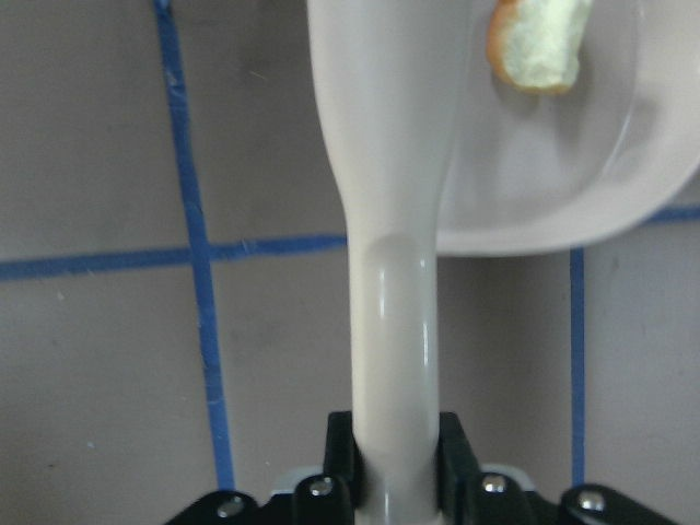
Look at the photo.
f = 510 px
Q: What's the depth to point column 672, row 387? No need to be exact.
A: 364 mm.
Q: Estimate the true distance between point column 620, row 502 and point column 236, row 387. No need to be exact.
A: 237 mm.
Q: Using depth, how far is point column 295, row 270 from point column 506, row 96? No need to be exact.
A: 169 mm.
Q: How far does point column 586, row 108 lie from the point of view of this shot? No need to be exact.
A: 326 mm.
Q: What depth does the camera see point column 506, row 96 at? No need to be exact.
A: 315 mm.
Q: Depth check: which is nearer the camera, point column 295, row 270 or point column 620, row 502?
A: Point column 620, row 502.
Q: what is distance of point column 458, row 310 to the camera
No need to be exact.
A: 326 mm.
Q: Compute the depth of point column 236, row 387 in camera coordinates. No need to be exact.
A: 304 mm.
